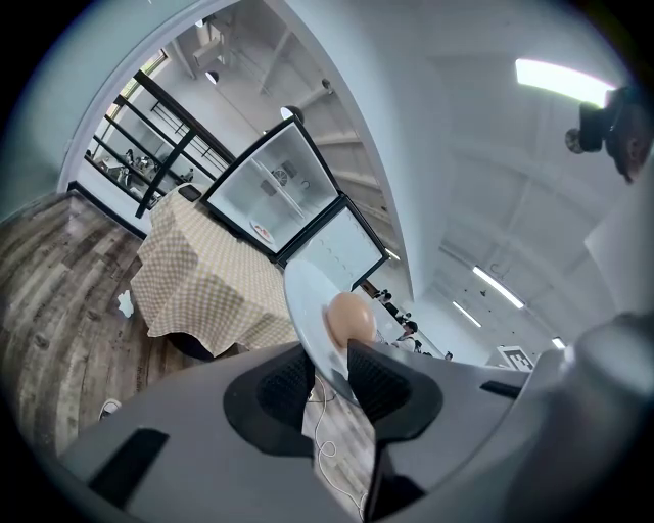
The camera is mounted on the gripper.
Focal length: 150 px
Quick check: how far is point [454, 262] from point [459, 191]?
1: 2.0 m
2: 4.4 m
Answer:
1: 2.0 m
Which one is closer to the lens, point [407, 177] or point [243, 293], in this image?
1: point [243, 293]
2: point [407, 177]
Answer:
1: point [243, 293]
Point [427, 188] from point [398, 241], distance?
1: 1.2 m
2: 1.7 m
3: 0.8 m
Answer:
1: 1.2 m
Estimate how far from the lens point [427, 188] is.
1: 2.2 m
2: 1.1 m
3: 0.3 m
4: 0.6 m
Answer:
1: 2.2 m
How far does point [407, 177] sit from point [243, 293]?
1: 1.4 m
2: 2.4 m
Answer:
2: 2.4 m
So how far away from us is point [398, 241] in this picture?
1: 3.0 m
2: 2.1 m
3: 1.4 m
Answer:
1: 3.0 m
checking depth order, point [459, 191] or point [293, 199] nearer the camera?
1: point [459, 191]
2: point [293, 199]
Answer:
2: point [293, 199]
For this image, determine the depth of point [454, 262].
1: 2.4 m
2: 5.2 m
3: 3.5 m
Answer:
3: 3.5 m
